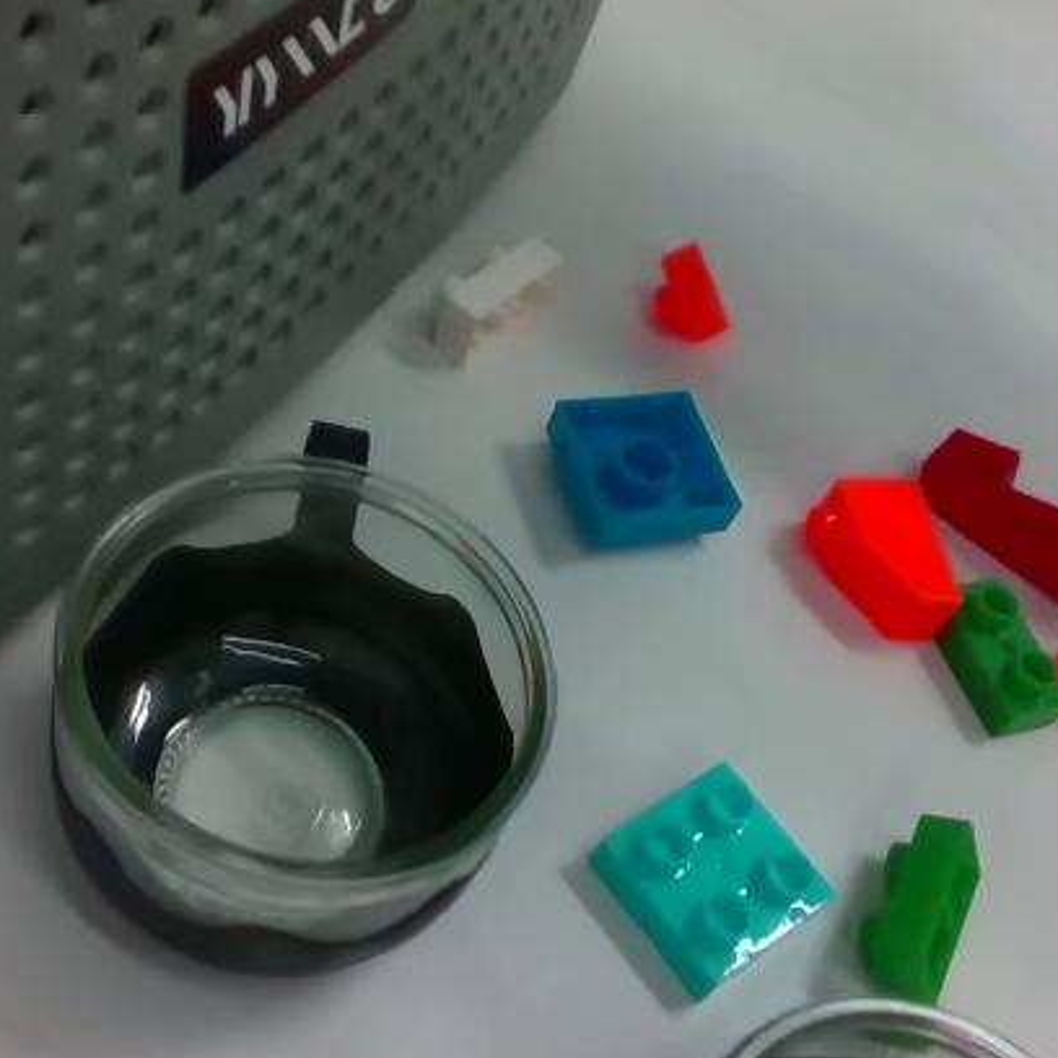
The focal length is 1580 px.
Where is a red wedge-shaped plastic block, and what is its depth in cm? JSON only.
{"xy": [875, 540], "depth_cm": 32.7}
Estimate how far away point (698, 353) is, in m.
0.368
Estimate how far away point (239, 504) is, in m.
0.266
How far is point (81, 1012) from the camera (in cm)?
24.9
